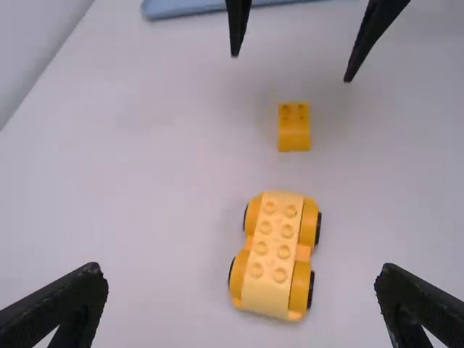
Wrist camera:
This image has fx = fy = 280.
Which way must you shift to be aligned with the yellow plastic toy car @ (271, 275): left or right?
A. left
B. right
B.
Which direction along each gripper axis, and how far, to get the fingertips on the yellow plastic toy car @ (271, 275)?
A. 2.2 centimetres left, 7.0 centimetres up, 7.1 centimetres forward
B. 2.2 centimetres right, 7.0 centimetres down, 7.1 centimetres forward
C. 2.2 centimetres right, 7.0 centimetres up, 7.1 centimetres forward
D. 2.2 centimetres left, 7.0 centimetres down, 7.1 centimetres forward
B.
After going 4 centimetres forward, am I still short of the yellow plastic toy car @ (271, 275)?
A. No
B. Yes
B.
